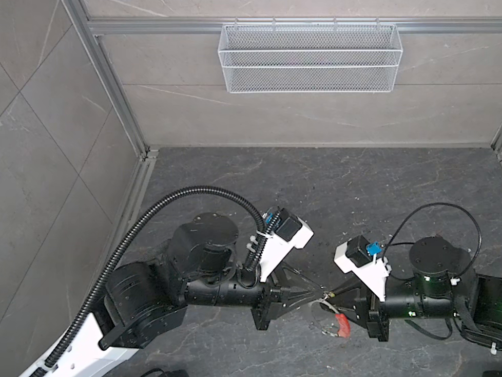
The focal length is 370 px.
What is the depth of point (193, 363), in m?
0.82
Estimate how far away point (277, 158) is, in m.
1.21
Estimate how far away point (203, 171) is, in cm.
117.1
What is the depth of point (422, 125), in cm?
121.3
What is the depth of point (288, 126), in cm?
119.9
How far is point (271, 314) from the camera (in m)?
0.47
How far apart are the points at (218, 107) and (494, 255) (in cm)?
88.3
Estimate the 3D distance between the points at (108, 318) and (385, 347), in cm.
63.0
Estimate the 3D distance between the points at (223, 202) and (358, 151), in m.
0.46
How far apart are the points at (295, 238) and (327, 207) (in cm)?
60.3
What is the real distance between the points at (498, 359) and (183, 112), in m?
1.07
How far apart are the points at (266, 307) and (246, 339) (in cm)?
44.3
